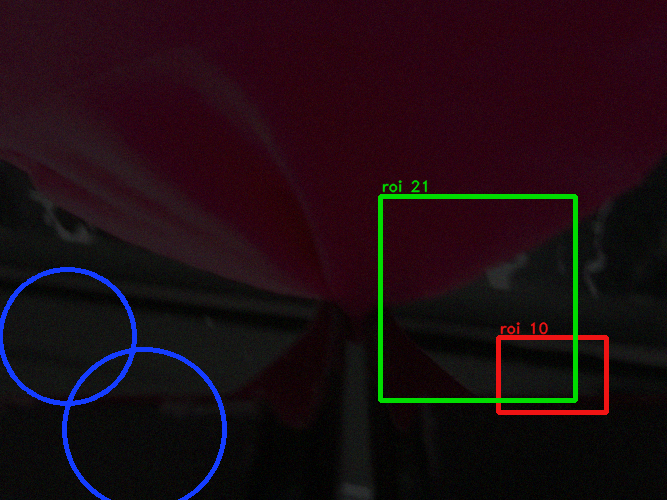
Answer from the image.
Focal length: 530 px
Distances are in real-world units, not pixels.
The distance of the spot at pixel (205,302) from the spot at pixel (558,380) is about 18 centimetres.
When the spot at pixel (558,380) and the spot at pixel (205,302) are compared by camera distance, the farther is the spot at pixel (205,302).
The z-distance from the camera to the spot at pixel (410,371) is 9 centimetres.
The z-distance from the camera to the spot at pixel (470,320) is 24 centimetres.
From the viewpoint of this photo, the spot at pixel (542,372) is 24 centimetres away.
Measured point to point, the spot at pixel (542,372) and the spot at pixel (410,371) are 17 centimetres apart.
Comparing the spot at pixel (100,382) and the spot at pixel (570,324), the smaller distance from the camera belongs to the spot at pixel (570,324).
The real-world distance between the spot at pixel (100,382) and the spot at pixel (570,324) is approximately 28 centimetres.
